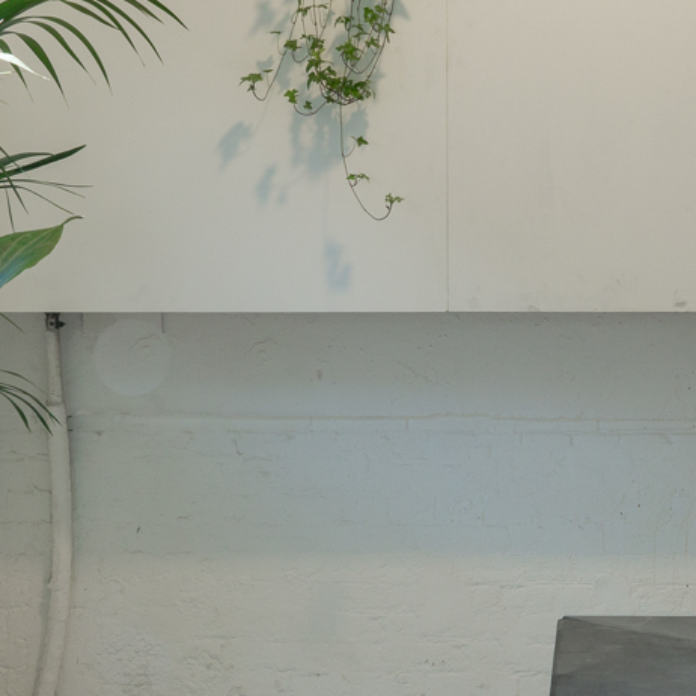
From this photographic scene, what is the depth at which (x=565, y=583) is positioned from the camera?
4.13 meters

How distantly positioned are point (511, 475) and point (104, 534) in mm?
1209

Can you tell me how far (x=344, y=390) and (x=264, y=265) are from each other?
0.63 metres

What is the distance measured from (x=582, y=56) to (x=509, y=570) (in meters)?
1.50

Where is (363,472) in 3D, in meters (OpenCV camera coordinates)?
(0.04, 0.36, 4.12)

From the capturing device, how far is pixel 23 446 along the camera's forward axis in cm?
411

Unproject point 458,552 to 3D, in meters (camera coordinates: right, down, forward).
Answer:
(0.32, 0.60, 4.12)

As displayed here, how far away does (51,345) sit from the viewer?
405 cm

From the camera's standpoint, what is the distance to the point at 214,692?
4113 mm

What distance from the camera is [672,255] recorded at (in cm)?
361

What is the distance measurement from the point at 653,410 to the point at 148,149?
5.43 ft

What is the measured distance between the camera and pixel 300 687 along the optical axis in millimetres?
4121

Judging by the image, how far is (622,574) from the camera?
4142 mm

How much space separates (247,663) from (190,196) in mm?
1418

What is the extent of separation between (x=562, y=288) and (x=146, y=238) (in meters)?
1.08

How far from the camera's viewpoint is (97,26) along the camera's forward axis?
354cm

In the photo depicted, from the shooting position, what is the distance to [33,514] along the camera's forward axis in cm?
412

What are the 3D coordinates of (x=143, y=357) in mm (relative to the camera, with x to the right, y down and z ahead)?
(-603, 29, 4103)
